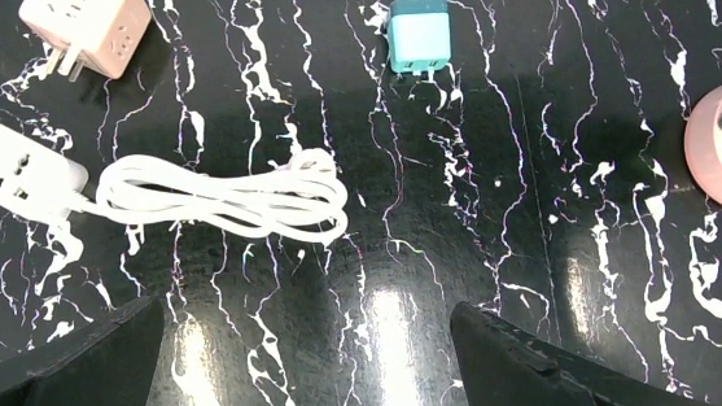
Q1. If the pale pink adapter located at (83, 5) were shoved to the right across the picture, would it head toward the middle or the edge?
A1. the middle

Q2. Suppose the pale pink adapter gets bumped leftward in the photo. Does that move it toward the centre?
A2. no

